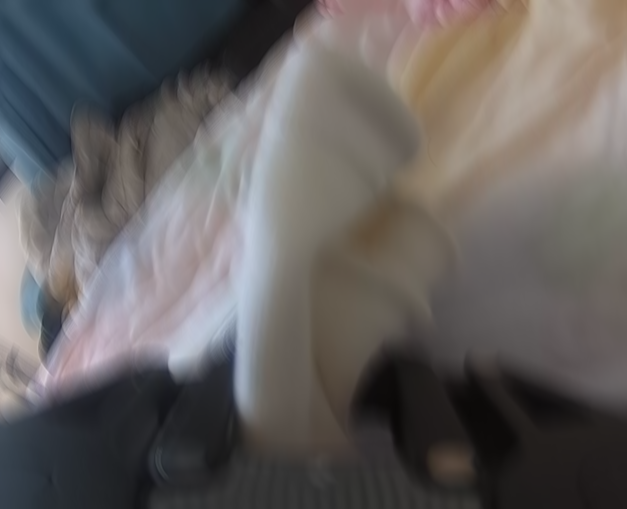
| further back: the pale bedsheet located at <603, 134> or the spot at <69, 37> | spot at <69, 37> |
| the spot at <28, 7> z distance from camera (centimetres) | 116.5 |
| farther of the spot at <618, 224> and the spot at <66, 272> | spot at <66, 272> |
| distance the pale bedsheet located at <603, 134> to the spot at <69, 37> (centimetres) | 162.1 |
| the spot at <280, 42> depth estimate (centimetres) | 96.8 |
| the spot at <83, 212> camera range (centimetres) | 103.3 |
